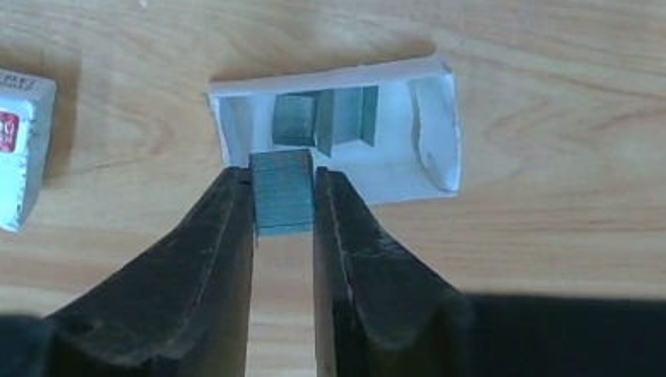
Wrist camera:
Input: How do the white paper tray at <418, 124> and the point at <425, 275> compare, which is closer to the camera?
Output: Of the white paper tray at <418, 124> and the point at <425, 275>, the shallower in depth is the point at <425, 275>.
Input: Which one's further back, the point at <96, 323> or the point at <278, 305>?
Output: Seen from the camera, of the point at <96, 323> and the point at <278, 305> the further one is the point at <278, 305>.
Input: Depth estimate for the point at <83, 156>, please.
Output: The camera is separated from the point at <83, 156> by 0.172 m.
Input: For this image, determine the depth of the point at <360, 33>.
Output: The estimated depth of the point at <360, 33> from the camera is 0.167 m.
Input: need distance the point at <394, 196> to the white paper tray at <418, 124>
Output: Measured in 3D, the distance from the point at <394, 196> to the white paper tray at <418, 124> is 0.018 m.
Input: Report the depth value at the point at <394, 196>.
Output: Looking through the camera, the point at <394, 196> is about 0.178 m away.
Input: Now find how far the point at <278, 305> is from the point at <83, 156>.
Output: Measured in 3D, the distance from the point at <83, 156> to the point at <278, 305> is 0.064 m.
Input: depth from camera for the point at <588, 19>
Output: The point at <588, 19> sits 0.172 m from the camera.
